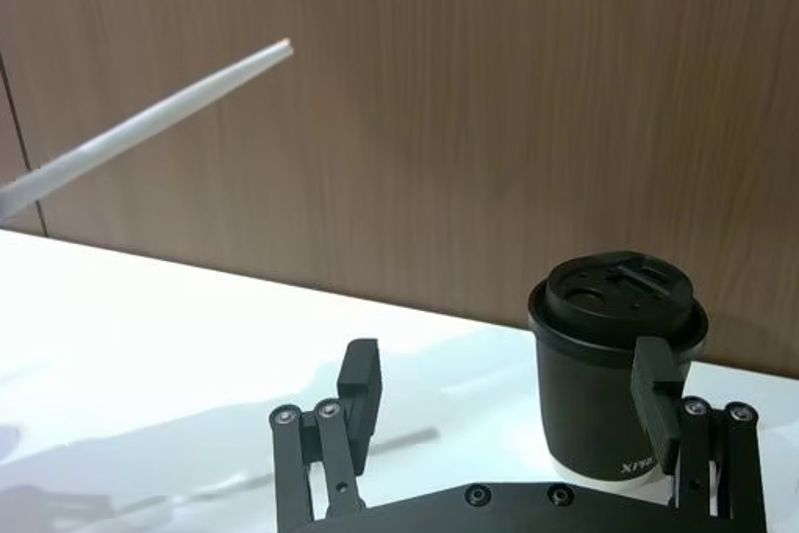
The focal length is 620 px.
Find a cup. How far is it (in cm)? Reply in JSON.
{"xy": [596, 304], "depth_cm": 29.8}
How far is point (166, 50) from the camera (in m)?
0.492
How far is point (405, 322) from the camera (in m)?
0.483
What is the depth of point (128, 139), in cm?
24.4
